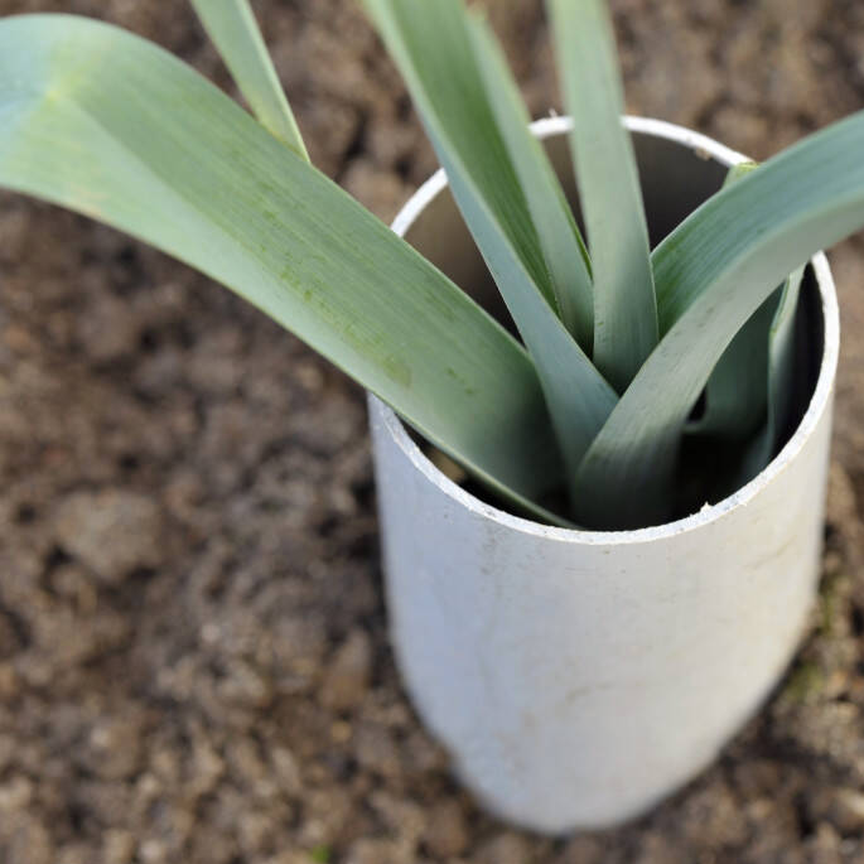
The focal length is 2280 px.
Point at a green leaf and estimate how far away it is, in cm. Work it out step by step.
Location: (537, 189)
Edges: (477, 18), (589, 347)
Size in pixels = sqrt((589 - 477)^2 + (347 - 18)^2) = 348 px
True size ≈ 7.2 cm
Distance from the camera = focal length * true size / size in pixels = 2280 * 7.2 / 348 = 47.2 cm
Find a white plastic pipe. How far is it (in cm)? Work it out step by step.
Location: (594, 609)
Edges: (564, 828), (661, 125)
Size in pixels = sqrt((661 - 564)^2 + (828 - 125)^2) = 710 px
True size ≈ 17.9 cm
Distance from the camera = focal length * true size / size in pixels = 2280 * 17.9 / 710 = 57.5 cm
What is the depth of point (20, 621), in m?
0.695
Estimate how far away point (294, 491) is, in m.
0.697
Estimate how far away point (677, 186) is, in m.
0.572
